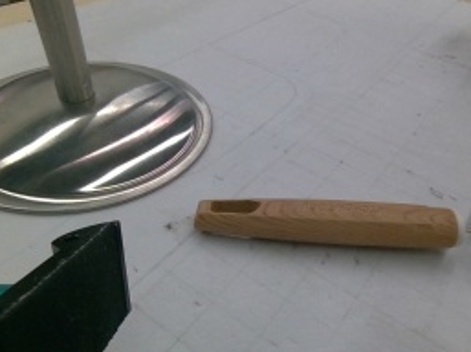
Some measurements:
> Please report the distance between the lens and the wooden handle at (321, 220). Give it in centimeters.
17.7 cm
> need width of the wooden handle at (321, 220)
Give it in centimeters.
1.9 cm
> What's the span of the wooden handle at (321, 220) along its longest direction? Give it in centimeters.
11.8 cm
